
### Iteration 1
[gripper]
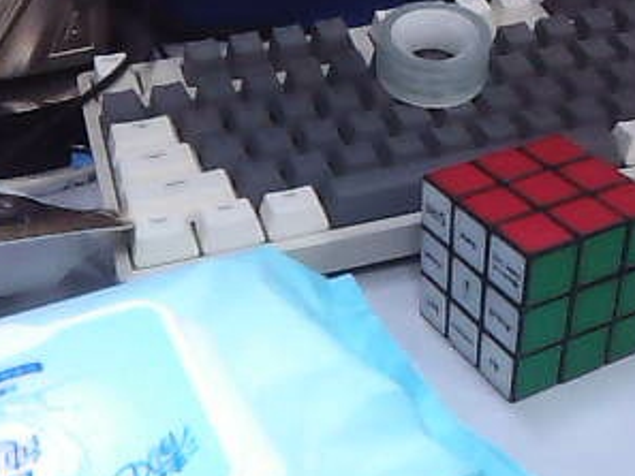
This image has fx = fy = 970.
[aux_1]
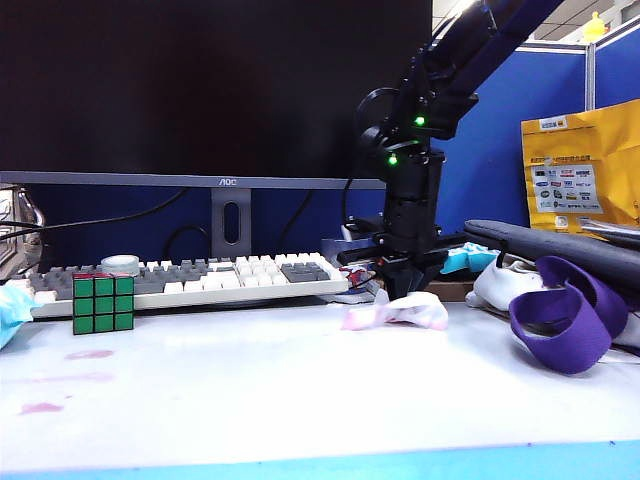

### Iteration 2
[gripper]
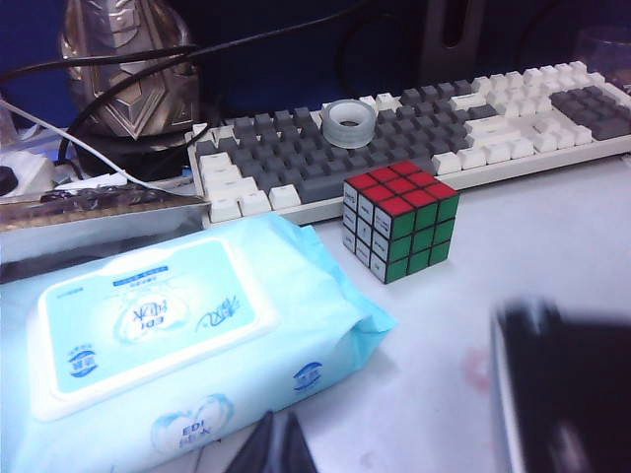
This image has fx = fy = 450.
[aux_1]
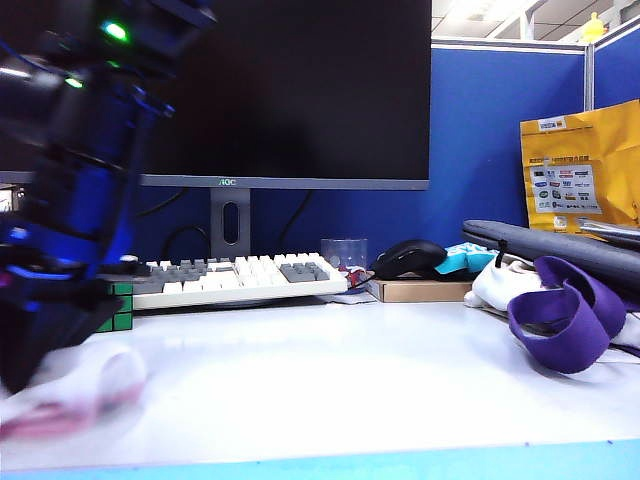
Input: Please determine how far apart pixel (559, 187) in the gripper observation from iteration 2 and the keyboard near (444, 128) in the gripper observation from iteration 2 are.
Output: 113 millimeters
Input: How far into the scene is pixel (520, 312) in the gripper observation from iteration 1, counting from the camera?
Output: 284 millimeters
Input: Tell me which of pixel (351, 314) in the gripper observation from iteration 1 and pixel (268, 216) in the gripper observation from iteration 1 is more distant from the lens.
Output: Pixel (268, 216) in the gripper observation from iteration 1
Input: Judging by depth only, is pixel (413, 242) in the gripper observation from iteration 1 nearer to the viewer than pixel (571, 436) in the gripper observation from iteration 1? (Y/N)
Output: N
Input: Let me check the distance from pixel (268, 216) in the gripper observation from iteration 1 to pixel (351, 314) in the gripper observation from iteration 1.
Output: 82 millimeters
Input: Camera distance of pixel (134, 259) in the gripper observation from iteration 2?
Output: 244 millimeters
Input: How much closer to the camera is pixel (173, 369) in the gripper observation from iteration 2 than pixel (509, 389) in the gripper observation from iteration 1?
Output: 107 millimeters
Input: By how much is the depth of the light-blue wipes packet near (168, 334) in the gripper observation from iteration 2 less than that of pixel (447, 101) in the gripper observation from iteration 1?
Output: 187 millimeters
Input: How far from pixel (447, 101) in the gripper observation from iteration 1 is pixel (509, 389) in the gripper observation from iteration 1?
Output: 139 millimeters
